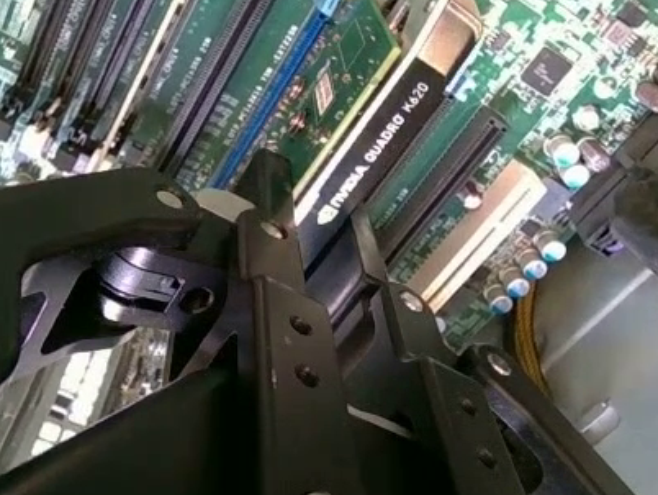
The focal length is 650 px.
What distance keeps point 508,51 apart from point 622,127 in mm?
47

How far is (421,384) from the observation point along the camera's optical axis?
9.9cm

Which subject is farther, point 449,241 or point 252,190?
point 449,241

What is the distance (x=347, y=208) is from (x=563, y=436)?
0.061 m

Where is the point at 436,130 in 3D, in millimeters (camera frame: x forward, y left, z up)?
(208, -34, 37)

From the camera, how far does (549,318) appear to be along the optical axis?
0.235 meters

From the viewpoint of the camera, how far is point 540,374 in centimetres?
22.5

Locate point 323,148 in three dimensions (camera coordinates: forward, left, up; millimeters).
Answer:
(136, 1, 21)

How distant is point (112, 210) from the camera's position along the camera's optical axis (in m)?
0.095

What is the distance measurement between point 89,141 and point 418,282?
12.0 cm

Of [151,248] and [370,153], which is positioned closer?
[151,248]

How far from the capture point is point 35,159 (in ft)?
0.673

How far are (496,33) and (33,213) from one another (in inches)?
5.98

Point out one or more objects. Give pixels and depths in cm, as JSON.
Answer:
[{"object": "gpu", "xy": [387, 149], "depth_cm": 13.4}]

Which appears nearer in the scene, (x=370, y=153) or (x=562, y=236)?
(x=370, y=153)

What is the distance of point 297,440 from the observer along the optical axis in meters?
0.071

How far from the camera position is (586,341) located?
21.8 cm

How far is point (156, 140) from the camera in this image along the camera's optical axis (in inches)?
8.06
